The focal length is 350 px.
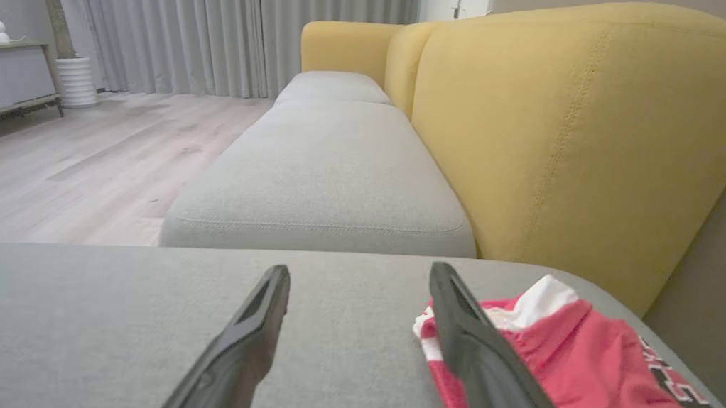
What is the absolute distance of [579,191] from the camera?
51.3 centimetres

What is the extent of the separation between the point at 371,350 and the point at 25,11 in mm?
3676

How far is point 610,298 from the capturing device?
1.384ft

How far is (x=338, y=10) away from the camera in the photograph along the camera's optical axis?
3.312 metres

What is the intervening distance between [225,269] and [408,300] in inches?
8.04

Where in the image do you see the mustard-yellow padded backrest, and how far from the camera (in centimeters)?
(574, 140), 49.2 centimeters

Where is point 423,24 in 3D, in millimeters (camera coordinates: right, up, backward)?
(288, 862, -1799)

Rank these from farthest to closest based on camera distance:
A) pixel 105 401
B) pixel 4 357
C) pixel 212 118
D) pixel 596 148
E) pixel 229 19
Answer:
pixel 229 19 > pixel 212 118 > pixel 596 148 > pixel 4 357 > pixel 105 401

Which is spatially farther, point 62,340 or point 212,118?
point 212,118

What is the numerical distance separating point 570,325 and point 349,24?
2825 millimetres

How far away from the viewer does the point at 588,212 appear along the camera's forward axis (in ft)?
1.723

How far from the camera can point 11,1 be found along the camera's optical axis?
241.5 cm

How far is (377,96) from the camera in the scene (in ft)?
5.635

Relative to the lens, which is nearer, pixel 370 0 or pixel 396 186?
pixel 396 186

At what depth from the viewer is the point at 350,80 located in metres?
2.126

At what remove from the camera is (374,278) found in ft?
1.265

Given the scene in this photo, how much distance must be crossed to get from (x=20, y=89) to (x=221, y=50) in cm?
164.3

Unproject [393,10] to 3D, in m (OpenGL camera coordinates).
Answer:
(0.266, 1.726, -3.342)
